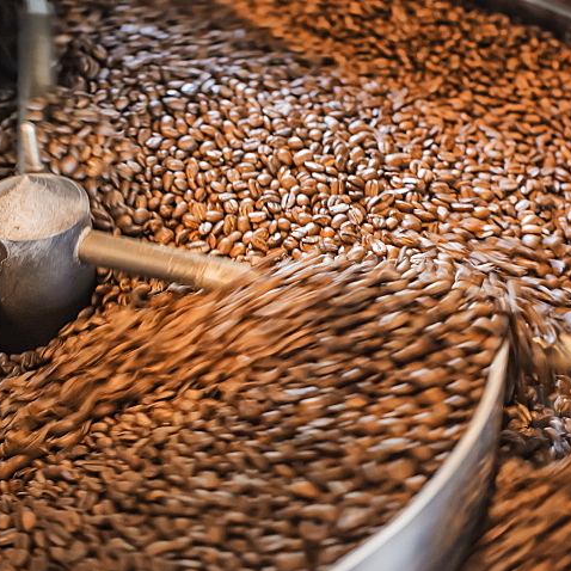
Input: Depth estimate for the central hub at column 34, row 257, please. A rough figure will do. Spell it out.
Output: Seventy-one centimetres.
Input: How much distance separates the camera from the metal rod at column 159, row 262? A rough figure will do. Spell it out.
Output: Seventy-one centimetres.
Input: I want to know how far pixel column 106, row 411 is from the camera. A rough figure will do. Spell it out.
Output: Sixty-seven centimetres.
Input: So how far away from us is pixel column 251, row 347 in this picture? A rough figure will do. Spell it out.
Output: Sixty-four centimetres.
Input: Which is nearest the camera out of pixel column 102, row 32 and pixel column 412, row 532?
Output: Pixel column 412, row 532.
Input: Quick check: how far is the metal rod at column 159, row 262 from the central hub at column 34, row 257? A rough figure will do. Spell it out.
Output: Seven centimetres.
